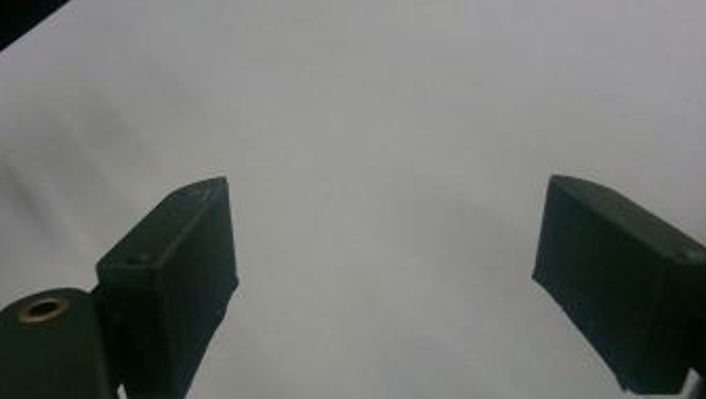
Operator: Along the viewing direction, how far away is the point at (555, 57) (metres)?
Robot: That's 0.261 m.
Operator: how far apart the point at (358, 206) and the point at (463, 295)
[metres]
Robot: Just about 0.073 m.
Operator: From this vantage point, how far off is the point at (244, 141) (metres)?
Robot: Its depth is about 0.292 m.
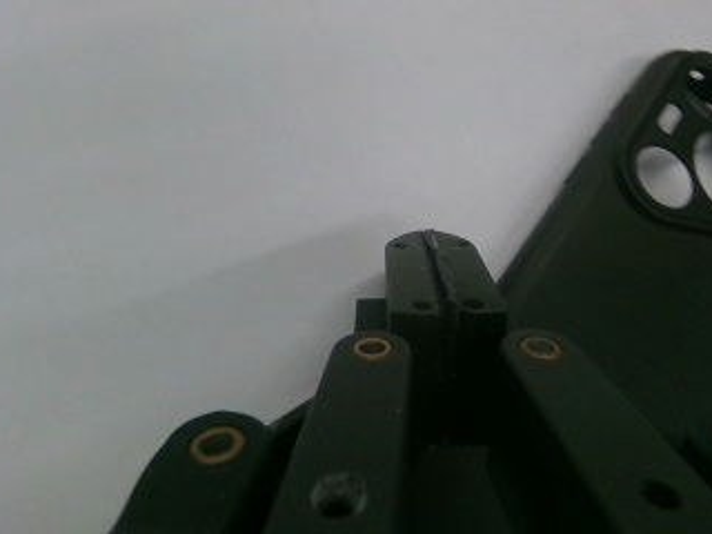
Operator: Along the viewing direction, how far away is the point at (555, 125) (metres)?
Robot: That's 0.137 m.
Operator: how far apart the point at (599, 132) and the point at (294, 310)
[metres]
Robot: Just about 0.102 m.
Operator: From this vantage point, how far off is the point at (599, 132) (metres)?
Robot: Its depth is about 0.138 m.
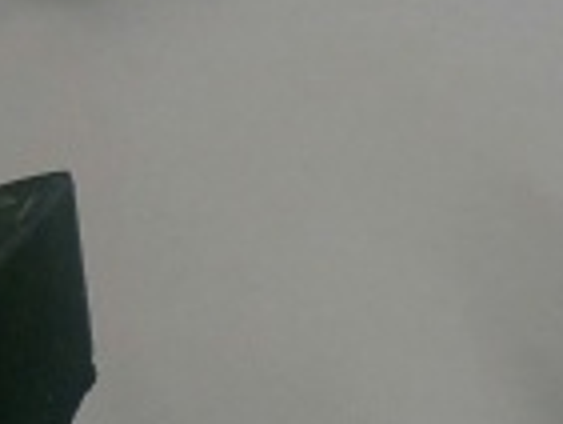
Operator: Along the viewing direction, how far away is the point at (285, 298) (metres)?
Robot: That's 0.205 m.
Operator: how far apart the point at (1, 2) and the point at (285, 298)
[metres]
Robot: Just about 0.185 m.
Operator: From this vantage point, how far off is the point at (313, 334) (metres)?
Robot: Its depth is about 0.196 m.
